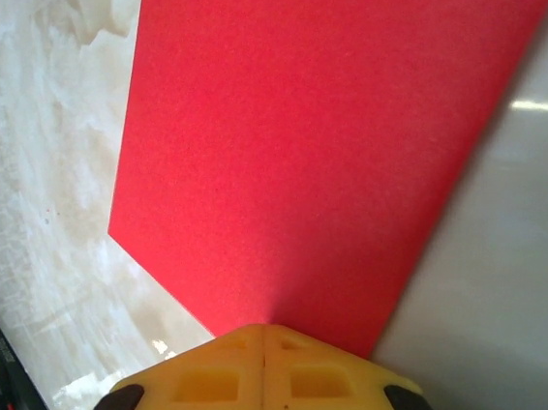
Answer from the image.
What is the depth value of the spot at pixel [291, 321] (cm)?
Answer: 8.5
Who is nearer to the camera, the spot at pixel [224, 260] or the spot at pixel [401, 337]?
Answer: spot at pixel [401, 337]
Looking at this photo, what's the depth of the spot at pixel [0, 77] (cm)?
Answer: 20.6
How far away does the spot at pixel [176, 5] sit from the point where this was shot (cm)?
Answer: 9.1
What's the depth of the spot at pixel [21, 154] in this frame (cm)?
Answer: 20.6
